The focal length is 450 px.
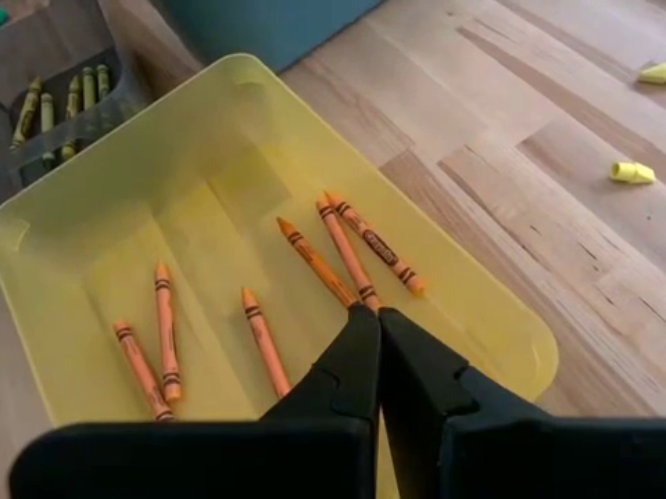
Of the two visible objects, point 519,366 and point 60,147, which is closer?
point 519,366

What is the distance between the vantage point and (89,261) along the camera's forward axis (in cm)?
30.3

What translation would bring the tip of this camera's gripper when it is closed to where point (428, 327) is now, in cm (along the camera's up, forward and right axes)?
(-2.4, 13.7, 3.9)

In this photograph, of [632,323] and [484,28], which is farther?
[484,28]

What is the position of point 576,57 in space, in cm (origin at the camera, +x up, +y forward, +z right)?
(13.5, 31.1, 17.1)

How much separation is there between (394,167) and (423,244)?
0.08 metres

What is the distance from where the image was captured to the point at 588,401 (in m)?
0.22

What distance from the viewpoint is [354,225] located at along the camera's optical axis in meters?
0.28

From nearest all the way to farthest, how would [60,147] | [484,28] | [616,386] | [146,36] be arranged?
[616,386], [60,147], [484,28], [146,36]

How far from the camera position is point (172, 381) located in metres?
0.25

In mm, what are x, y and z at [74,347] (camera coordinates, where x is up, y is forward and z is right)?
(-54, 249, -143)

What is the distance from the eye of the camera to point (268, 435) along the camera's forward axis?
0.04m

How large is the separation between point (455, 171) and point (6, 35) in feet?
1.30

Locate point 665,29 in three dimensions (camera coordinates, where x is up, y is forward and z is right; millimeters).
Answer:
(153, 307, 231)

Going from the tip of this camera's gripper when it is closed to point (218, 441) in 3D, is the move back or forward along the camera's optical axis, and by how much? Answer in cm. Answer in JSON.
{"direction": "back", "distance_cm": 7.4}

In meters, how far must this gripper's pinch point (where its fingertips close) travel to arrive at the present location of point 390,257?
0.15

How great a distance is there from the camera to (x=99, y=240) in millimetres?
303

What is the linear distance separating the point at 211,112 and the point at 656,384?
294 mm

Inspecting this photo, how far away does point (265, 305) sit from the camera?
271 mm

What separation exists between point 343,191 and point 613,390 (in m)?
0.18

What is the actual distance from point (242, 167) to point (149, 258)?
0.09 m

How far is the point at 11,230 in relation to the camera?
0.848ft

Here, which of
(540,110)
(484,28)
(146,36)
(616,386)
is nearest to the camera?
(616,386)

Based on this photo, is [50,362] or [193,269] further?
[193,269]

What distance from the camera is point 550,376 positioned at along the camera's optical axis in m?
0.17

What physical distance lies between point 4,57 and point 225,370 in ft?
1.18

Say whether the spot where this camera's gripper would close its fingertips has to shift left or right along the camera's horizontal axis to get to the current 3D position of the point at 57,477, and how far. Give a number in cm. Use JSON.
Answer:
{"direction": "left", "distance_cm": 3.5}
